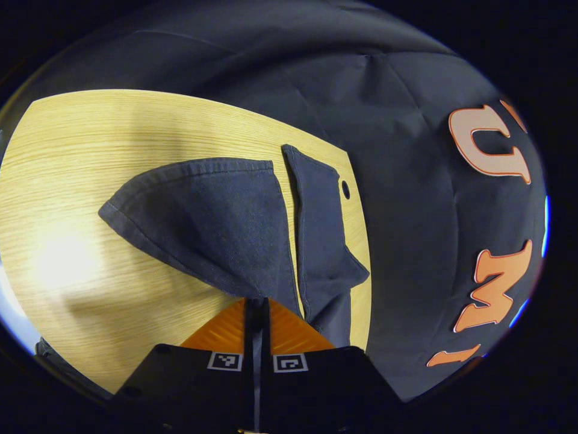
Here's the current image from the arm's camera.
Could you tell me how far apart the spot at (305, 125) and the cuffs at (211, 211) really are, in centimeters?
Looks like 68.5 cm.
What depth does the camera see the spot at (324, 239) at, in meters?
The camera is 0.369 m from the spot at (324, 239).
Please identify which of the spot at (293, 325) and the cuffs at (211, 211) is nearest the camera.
The spot at (293, 325), it seems.
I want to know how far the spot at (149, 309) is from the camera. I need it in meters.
I'd estimate 0.116 m.
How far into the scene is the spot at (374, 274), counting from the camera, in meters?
Roughly 0.685 m.
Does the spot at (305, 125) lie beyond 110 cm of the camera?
no
